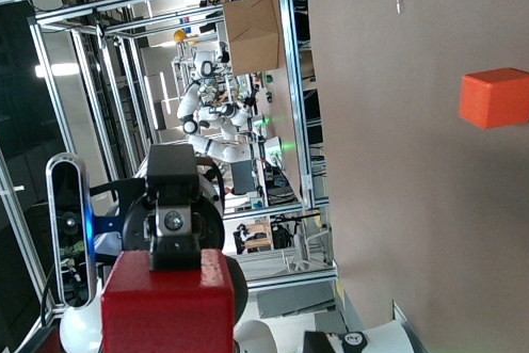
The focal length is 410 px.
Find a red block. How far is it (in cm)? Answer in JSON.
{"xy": [167, 320], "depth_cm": 18.0}
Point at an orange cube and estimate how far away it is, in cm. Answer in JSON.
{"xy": [497, 96], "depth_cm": 41.6}
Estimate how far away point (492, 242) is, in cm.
53.0
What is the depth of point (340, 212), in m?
1.350
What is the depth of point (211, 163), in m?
0.371
